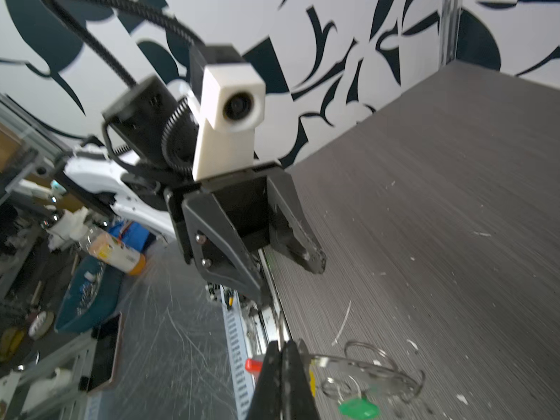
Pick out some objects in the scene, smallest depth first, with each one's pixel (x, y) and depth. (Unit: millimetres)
- orange bottle: [99, 243]; 643 mm
- teal plastic bin: [105, 301]; 658 mm

